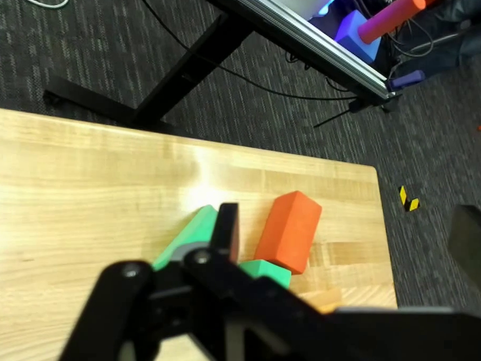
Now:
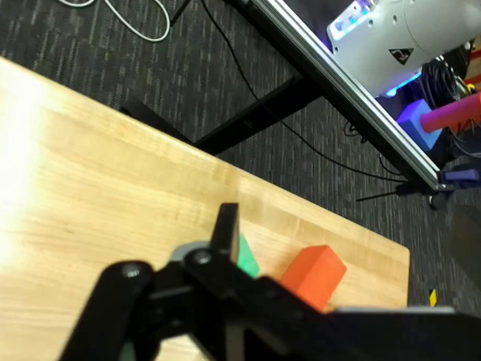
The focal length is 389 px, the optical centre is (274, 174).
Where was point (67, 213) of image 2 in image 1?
[18, 241]
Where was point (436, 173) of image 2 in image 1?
[384, 82]
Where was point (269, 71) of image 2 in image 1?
[193, 12]
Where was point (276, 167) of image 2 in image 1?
[228, 112]
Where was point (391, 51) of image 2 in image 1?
out of view
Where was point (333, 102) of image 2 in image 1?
[267, 35]
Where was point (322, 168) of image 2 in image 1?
[273, 100]
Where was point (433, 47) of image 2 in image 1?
out of view
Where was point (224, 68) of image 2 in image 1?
[143, 20]
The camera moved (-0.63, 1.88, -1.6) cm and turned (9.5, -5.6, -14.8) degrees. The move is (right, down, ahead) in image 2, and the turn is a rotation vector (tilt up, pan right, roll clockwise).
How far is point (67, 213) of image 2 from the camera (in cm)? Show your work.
Match in image 1: (18, 241)
Lens distortion: small
With the camera's turn undone = (18, 241) rotated by (-9.5, 5.6, 14.8) degrees = (47, 241)
Parallax in y = 241 - 213 = 28 px
Pixels from centre = 241 - 174 = 67 px
Depth = (focal length · move down - pixels from centre · move ahead) / parallax = (389 · 1.88 - 67 · (-1.6)) / 28 = (731.32 - (-107.2)) / 28 = 838.52 / 28 = 29.9 cm
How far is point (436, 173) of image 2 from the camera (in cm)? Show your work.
Match in image 1: (384, 82)
Lens distortion: small
With the camera's turn undone = (384, 82) rotated by (-9.5, 5.6, 14.8) degrees = (436, 182)
Parallax in y = 182 - 173 = 9 px, too small to triangulate
Depth by eye ≈ 76.3 cm
